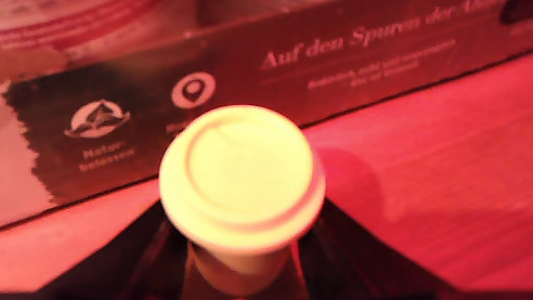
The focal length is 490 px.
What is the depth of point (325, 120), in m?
0.176
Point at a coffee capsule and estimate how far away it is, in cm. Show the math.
Pixel: (241, 187)
Opposite edges: (181, 231), (315, 155)
Size in the image = √((315 − 181)² + (231 − 155)²) = 154 px
Real size ≈ 3.0 cm
Depth = focal length × real size / size in the image = 490 × 3.0 / 154 = 9.5 cm
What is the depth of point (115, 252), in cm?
9.3
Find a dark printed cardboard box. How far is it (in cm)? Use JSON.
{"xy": [228, 86], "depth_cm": 14.1}
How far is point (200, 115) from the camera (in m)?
0.144
